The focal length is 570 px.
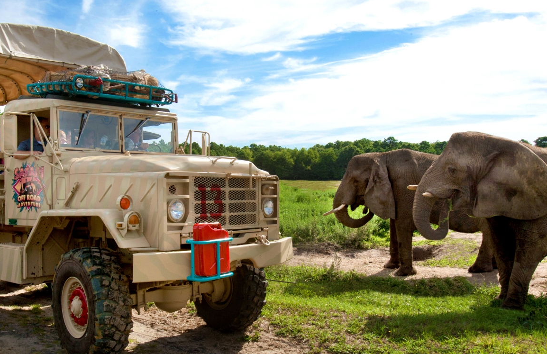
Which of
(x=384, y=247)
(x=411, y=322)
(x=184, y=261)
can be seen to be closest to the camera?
(x=184, y=261)

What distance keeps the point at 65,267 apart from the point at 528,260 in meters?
6.41

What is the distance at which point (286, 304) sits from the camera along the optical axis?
8.70 metres

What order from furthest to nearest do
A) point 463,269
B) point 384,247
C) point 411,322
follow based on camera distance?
point 384,247 > point 463,269 > point 411,322

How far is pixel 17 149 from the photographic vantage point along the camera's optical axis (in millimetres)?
7819

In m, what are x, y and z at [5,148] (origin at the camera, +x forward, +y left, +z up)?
(7.48, 3.66, 0.39)

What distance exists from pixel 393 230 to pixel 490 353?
7675mm

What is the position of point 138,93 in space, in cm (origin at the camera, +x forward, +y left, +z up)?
(824, 199, 123)

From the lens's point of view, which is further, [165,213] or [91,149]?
[91,149]

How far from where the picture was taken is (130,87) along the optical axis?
816 centimetres

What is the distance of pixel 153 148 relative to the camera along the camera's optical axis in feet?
27.7

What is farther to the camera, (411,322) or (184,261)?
(411,322)

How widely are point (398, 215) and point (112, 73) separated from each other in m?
7.20

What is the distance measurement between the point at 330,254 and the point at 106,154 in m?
9.48

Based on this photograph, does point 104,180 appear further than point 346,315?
No

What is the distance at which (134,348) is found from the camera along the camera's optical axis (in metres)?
7.05

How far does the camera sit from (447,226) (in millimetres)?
9158

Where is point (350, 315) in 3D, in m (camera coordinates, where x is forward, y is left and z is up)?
(7.87, -1.05, -1.90)

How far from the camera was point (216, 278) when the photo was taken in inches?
236

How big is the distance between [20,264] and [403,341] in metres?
4.87

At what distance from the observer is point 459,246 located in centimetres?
1593

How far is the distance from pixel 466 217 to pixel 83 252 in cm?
565

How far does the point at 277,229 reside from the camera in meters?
7.55
